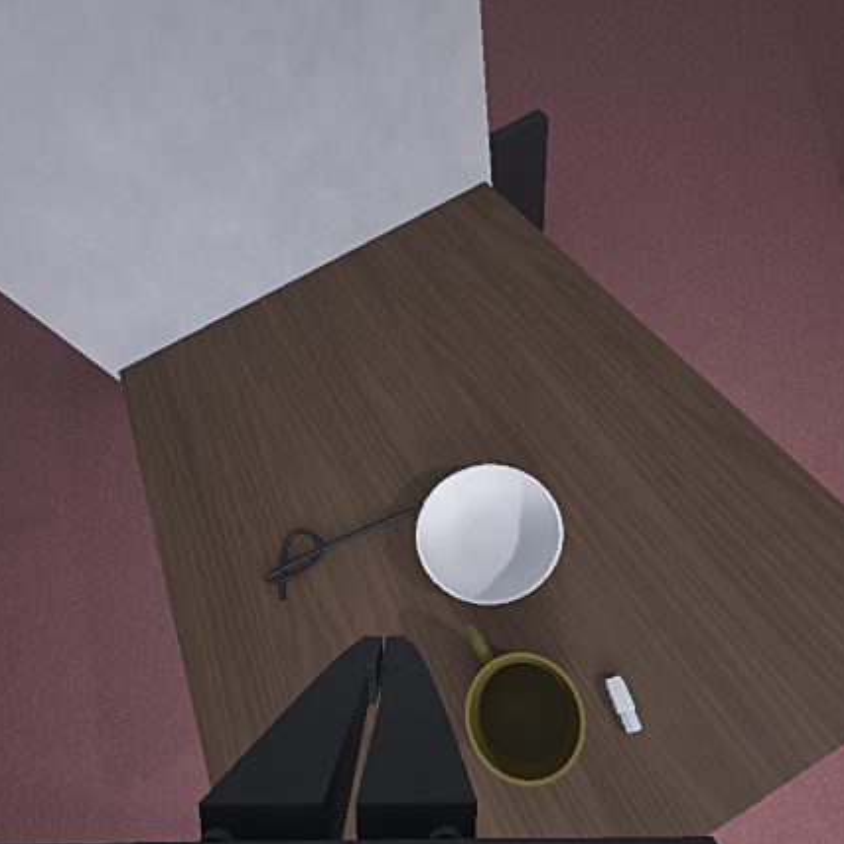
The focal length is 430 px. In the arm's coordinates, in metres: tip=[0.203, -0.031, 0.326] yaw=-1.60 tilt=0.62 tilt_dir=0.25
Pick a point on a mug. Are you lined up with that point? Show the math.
Mug: at (523, 716)
Going straight down, the gripper lands at: (476, 674)
Gap right in the image ≈ 0.040 m
Gap up in the image ≈ -0.033 m
Image right, in the arm's axes = (cos(yaw), sin(yaw)) = (cos(-1.60), sin(-1.60)) = (-0.029, -1.000)
Image up, in the arm's axes = (-sin(yaw), cos(yaw)) = (1.000, -0.029)
Move = gap right × image right + gap up × image up = 0.040 × (-0.029, -1.000) + (-0.033) × (1.000, -0.029) = (-0.034, -0.039) m
New position = tip + move = (0.203, -0.031) + (-0.034, -0.039) = (0.169, -0.070) m
Length of the move = √((-0.034)² + (-0.039)²) = 0.052 m
Lined up (within 0.02 m)? 0.052 ≥ 0.02, so no
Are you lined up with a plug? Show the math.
Plug: at (622, 703)
Going straight down, the gripper lands at: (476, 674)
Gap right in the image ≈ 0.121 m
Gap up in the image ≈ -0.021 m
Image right, in the arm's axes = (cos(yaw), sin(yaw)) = (cos(-1.60), sin(-1.60)) = (-0.029, -1.000)
Image up, in the arm's axes = (-sin(yaw), cos(yaw)) = (1.000, -0.029)
Move = gap right × image right + gap up × image up = 0.121 × (-0.029, -1.000) + (-0.021) × (1.000, -0.029) = (-0.025, -0.120) m
New position = tip + move = (0.203, -0.031) + (-0.025, -0.120) = (0.178, -0.151) m
Length of the move = √((-0.025)² + (-0.120)²) = 0.123 m
Lined up (within 0.02 m)? 0.123 ≥ 0.02, so no
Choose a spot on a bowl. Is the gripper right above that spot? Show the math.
Bowl: at (490, 535)
Going straight down, the gripper lands at: (476, 674)
Gap right in the image ≈ 0.018 m
Gap up in the image ≈ 0.130 m
Image right, in the arm's axes = (cos(yaw), sin(yaw)) = (cos(-1.60), sin(-1.60)) = (-0.029, -1.000)
Image up, in the arm's axes = (-sin(yaw), cos(yaw)) = (1.000, -0.029)
Move = gap right × image right + gap up × image up = 0.018 × (-0.029, -1.000) + 0.130 × (1.000, -0.029) = (0.129, -0.022) m
New position = tip + move = (0.203, -0.031) + (0.129, -0.022) = (0.332, -0.053) m
Length of the move = √(0.129² + (-0.022)²) = 0.131 m
Lined up (within 0.02 m)? 0.131 ≥ 0.02, so no
